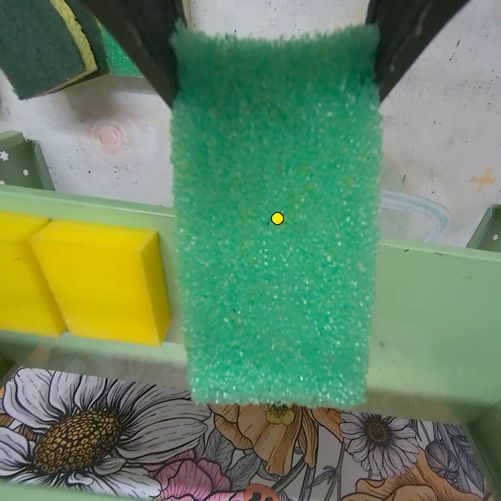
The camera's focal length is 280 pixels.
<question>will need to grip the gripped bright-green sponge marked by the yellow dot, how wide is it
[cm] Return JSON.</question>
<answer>{"estimate_cm": 6.2}</answer>
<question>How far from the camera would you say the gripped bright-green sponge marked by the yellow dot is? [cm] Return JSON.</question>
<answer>{"estimate_cm": 8.5}</answer>
